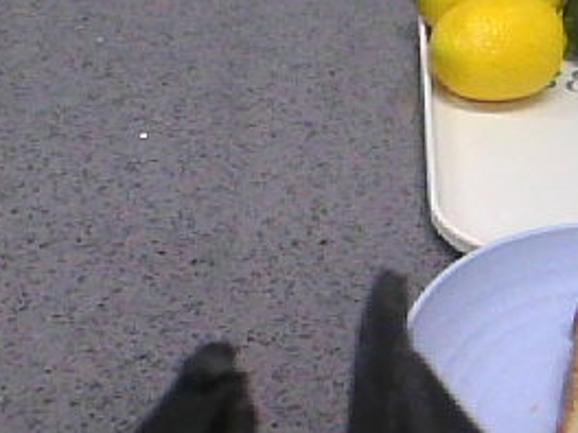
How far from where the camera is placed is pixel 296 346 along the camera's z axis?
0.397 metres

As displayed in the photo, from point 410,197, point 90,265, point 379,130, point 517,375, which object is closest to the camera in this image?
point 517,375

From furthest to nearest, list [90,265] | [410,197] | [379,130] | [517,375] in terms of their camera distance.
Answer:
[379,130]
[410,197]
[90,265]
[517,375]

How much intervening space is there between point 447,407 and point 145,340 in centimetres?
30.0

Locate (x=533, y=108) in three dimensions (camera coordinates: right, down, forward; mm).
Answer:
(130, -58, 568)

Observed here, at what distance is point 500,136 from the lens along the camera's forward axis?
54.1 cm

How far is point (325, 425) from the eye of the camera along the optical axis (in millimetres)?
366

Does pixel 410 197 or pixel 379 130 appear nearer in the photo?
pixel 410 197

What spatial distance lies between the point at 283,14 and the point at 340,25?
35 millimetres

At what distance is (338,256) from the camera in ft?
1.460

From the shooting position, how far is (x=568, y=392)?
0.358 metres

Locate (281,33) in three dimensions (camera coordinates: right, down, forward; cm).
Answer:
(-0.4, -10.6, 61.8)

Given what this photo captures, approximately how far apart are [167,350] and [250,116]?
17.8 centimetres

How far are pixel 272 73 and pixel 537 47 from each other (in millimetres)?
140

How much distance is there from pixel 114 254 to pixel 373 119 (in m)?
0.172

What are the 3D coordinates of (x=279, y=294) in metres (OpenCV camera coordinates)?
(-0.004, 0.030, 0.421)

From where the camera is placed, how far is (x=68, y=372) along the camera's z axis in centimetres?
37.5

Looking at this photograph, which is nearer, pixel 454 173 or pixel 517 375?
pixel 517 375

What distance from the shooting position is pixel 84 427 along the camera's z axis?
1.165ft

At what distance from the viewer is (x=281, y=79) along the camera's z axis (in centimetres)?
57.1

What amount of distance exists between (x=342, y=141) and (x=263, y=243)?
0.098m

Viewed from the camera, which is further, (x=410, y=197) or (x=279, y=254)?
(x=410, y=197)

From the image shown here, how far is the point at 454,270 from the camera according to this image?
394 mm
